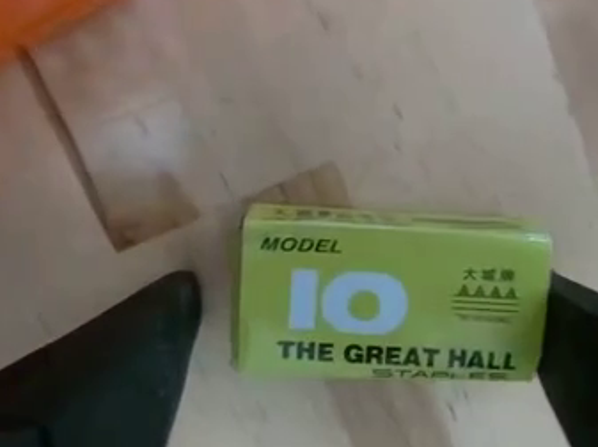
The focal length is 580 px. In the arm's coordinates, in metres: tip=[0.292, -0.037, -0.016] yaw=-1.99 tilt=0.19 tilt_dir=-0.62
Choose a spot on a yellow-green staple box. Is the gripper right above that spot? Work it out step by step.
Yellow-green staple box: pixel (394, 295)
Going straight down, the gripper lands at: (372, 307)
Error right in the image ~ 0.002 m
Error up in the image ~ 0.006 m
Image right, in the arm's axes = (cos(yaw), sin(yaw)) = (cos(-1.99), sin(-1.99)) = (-0.407, -0.913)
Image up, in the arm's axes = (-sin(yaw), cos(yaw)) = (0.913, -0.407)
Move = error right * image right + error up * image up = 0.002 * (-0.407, -0.913) + 0.006 * (0.913, -0.407) = (0.005, -0.004) m
Target = tip + move = (0.292, -0.037) + (0.005, -0.004) = (0.297, -0.041) m
Length of the move = sqrt(0.005**2 + (-0.004)**2) = 0.006 m
Lined up (within 0.02 m)? 0.006 < 0.02, so yes
